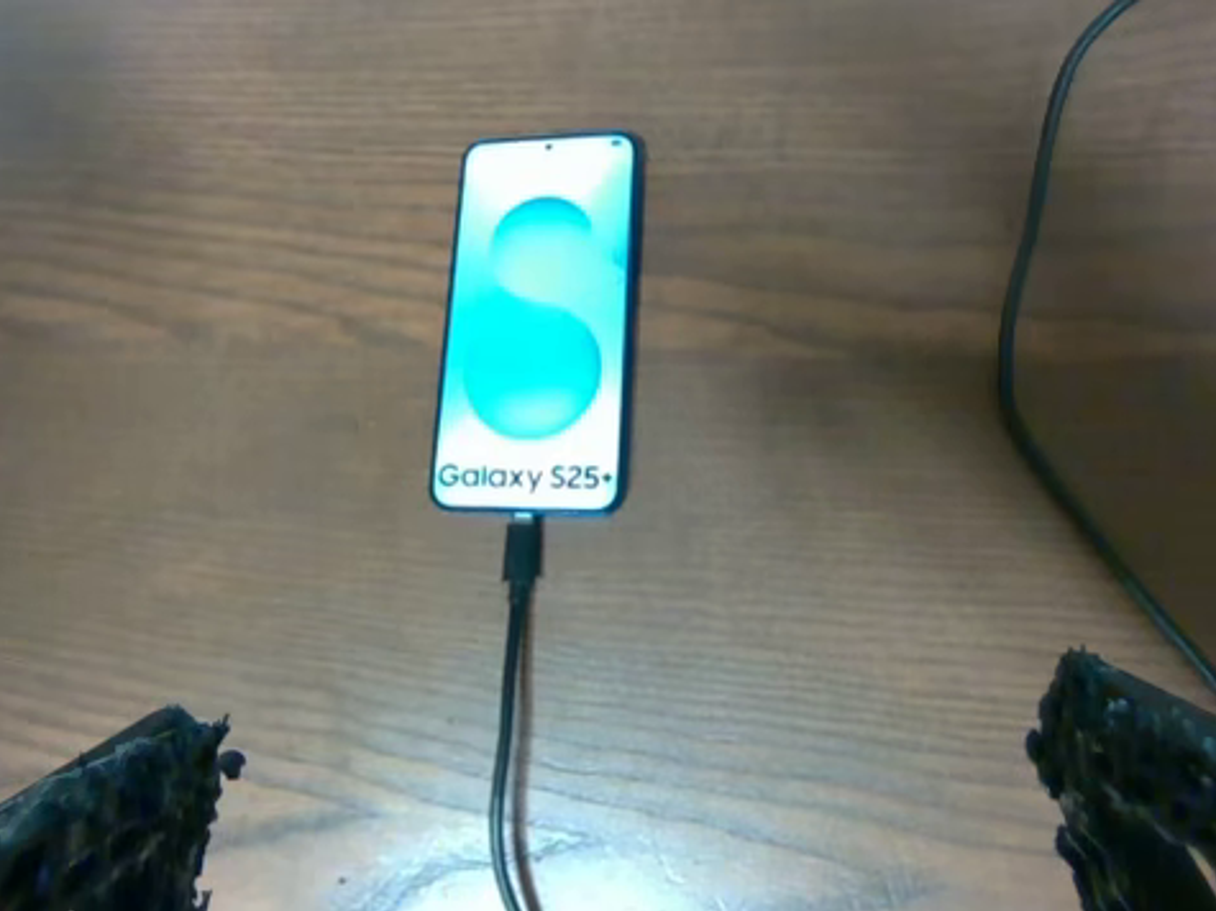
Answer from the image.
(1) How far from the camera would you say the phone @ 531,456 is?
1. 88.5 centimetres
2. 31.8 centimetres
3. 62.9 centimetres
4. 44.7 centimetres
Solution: 2
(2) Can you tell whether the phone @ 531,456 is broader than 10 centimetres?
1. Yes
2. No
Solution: 2
